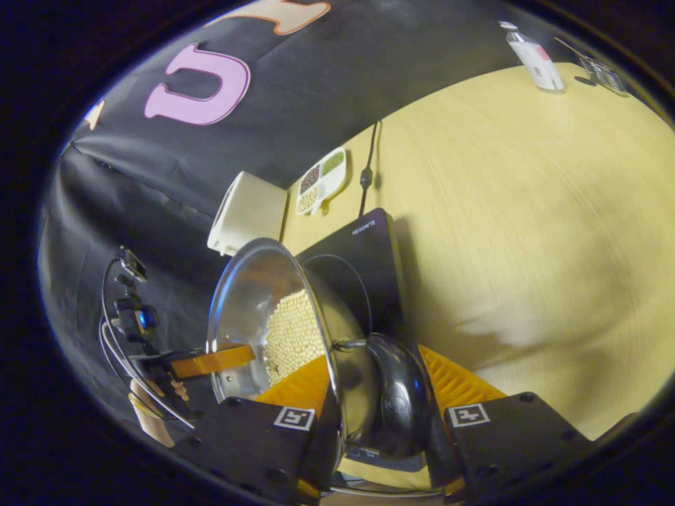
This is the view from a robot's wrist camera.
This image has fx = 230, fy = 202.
From the lens, the surface at column 441, row 117 is about 26.7 centimetres away.
The surface at column 199, row 225 and the surface at column 405, row 379 sit about 80.9 centimetres from each other.
The distance between the lens and the surface at column 481, row 354 is 13.3 centimetres.
The real-world distance between the surface at column 282, row 119 and the surface at column 271, row 334 is approximately 49.1 centimetres.
The camera is separated from the surface at column 405, row 379 by 8.0 centimetres.
